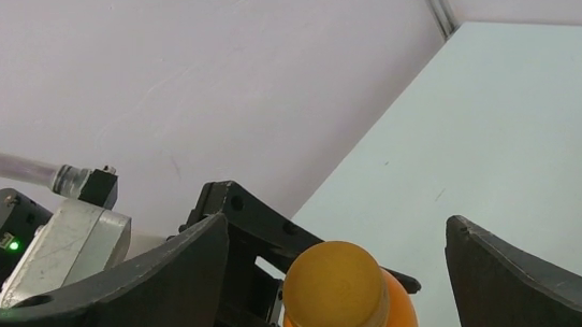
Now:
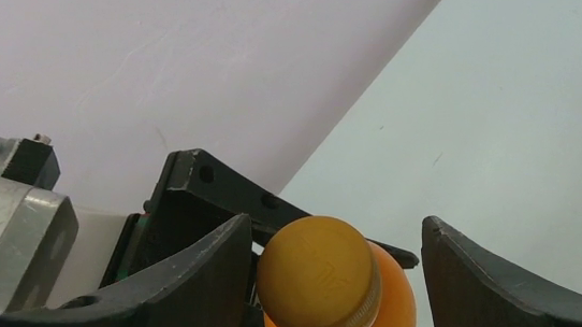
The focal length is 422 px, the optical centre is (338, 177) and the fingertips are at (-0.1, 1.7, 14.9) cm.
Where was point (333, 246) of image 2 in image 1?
[347, 263]
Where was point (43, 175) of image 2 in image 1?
[108, 200]
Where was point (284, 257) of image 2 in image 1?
[306, 275]
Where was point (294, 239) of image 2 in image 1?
[315, 260]
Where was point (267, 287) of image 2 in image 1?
[291, 302]
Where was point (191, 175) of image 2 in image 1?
[225, 204]
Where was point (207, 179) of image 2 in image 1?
[238, 207]
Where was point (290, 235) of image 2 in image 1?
[311, 257]
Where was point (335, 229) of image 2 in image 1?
[351, 252]
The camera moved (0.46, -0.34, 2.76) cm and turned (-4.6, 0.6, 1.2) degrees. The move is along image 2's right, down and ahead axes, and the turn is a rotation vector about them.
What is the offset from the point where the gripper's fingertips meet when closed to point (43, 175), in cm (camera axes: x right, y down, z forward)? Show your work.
Match in image 1: (108, 200)
Lens distortion: small
Without the rotation = (108, 200) rotated by (4.6, -0.6, -1.2) degrees = (103, 171)
Shift in x = 103 - 43 = 60 px
Pixels from centre = 103 - 338 = -235 px
Depth = (focal length * move right - pixels from centre * move ahead) / shift = (422 * 0.46 - (-235) * 2.76) / 60 = (194.12 - (-648.6)) / 60 = 842.72 / 60 = 14.0 cm
Right of the camera = (x - centre x) * depth / focal length = (43 - 338) * 14.0 / 422 = -9.8 cm
Down from the camera = (y - centre y) * depth / focal length = (175 - 177) * 14.0 / 422 = -0.1 cm
From the fingertips = (right, down, depth) - fingertips = (-9.8, -0.1, 14.0) - (-0.1, 1.7, 14.9) = (-9.7, -1.8, -0.9) cm
Would the fingertips close on that exact spot? no
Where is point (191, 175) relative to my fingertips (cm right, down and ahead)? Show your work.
Match in image 1: (225, 204)
Lens distortion: small
Without the rotation = (225, 204) rotated by (4.6, -0.6, -1.2) degrees = (221, 173)
Shift in x = 221 - 191 = 30 px
Pixels from centre = 221 - 338 = -117 px
Depth = (focal length * move right - pixels from centre * move ahead) / shift = (422 * 0.46 - (-117) * 2.76) / 30 = (194.12 - (-322.92)) / 30 = 517.04 / 30 = 17.2 cm
Right of the camera = (x - centre x) * depth / focal length = (191 - 338) * 17.2 / 422 = -6.0 cm
Down from the camera = (y - centre y) * depth / focal length = (175 - 177) * 17.2 / 422 = -0.1 cm
From the fingertips = (right, down, depth) - fingertips = (-6.0, -0.1, 17.2) - (-0.1, 1.7, 14.9) = (-5.9, -1.8, 2.3) cm
Would the fingertips close on that exact spot? no
